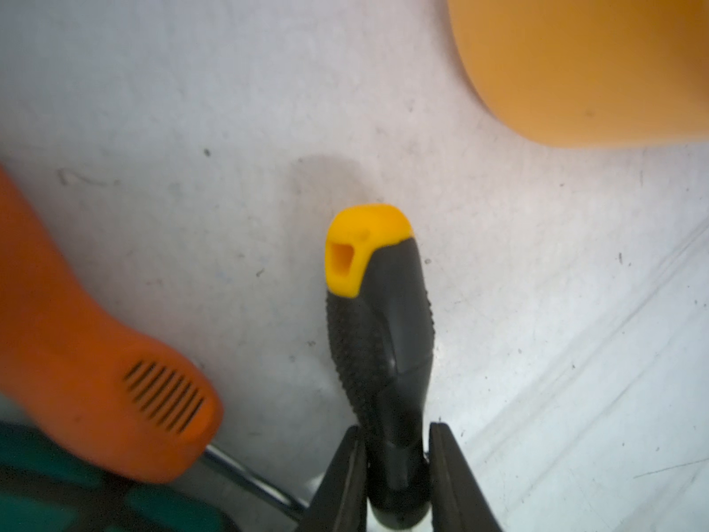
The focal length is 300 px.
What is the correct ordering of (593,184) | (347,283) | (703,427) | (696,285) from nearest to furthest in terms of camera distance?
(347,283)
(593,184)
(696,285)
(703,427)

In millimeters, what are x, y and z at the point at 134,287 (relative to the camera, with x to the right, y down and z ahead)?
(-49, 5, 74)

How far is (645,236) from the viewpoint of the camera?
112mm

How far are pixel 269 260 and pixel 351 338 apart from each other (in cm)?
2.9

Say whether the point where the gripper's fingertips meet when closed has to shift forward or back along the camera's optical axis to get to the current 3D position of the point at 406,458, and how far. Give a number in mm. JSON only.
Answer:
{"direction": "back", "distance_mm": 23}

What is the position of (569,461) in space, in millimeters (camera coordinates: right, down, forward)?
(97, 82, 124)

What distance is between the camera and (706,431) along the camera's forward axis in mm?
152

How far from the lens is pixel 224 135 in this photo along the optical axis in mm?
72

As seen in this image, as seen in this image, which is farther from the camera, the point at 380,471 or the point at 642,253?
the point at 642,253

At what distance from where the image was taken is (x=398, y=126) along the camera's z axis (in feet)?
0.265

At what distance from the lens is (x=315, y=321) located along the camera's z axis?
85 millimetres

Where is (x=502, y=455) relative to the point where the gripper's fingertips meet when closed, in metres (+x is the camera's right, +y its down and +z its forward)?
(0.048, 0.020, 0.018)

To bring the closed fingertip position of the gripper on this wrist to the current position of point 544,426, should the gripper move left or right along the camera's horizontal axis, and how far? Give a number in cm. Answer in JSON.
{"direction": "right", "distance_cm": 6.8}

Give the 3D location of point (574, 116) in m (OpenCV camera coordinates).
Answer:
(0.050, -0.032, 0.063)

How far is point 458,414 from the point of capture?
0.104 meters

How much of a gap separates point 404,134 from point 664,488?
0.765ft

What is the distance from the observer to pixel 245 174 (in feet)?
0.245

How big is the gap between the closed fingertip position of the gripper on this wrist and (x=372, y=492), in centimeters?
1.9

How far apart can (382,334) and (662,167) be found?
0.136 meters

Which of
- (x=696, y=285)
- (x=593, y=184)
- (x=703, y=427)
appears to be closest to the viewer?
(x=593, y=184)

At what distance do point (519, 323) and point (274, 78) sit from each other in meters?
0.105

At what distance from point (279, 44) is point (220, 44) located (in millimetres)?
13

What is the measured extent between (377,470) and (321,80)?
0.091m

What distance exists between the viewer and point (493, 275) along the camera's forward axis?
97 millimetres

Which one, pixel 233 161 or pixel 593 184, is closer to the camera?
pixel 233 161

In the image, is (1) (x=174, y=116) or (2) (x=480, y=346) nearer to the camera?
(1) (x=174, y=116)

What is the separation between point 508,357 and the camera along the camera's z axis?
0.105 meters
